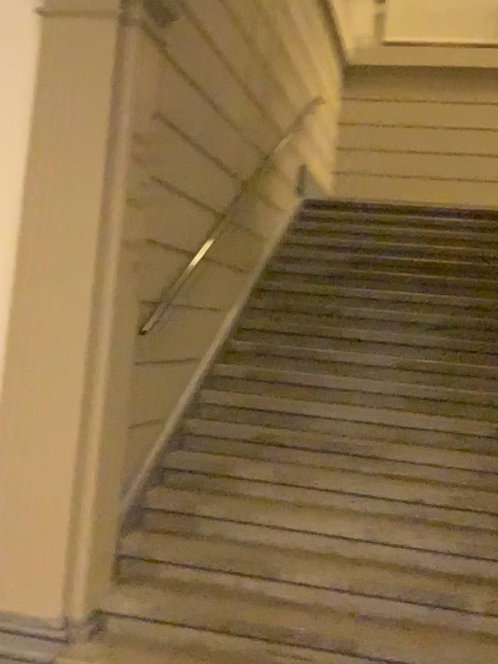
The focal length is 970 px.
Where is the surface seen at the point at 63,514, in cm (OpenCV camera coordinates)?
(-77, 75, 403)

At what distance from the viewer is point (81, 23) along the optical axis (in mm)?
4022

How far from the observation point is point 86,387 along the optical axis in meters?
4.02

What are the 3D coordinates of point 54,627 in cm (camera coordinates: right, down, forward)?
(-81, 122, 405)

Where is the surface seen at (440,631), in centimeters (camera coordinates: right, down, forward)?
(79, 124, 413)

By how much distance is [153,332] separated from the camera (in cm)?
470

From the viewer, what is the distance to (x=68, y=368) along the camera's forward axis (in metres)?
4.02

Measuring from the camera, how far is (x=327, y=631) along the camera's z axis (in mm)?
4090

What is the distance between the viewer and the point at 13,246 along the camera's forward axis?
4.18 m

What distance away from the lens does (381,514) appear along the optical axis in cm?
479

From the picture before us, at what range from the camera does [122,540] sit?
4707 millimetres

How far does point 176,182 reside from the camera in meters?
4.60
